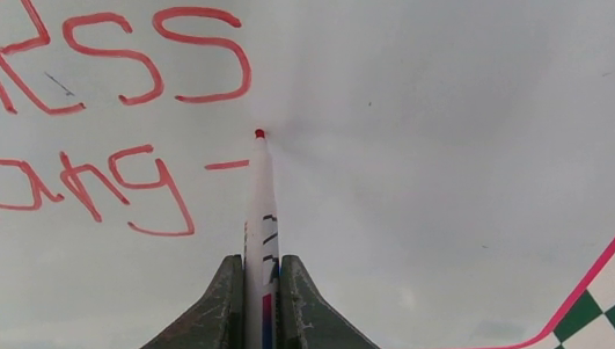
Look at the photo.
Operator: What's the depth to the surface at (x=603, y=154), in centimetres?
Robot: 20.3 centimetres
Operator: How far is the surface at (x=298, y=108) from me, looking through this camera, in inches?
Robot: 6.9 inches
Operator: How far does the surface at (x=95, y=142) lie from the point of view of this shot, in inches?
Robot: 7.0 inches
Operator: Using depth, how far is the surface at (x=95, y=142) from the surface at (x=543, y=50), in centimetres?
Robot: 15.6 centimetres
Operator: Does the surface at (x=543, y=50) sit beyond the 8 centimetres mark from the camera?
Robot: yes
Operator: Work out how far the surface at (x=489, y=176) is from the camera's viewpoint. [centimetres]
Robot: 20.8 centimetres
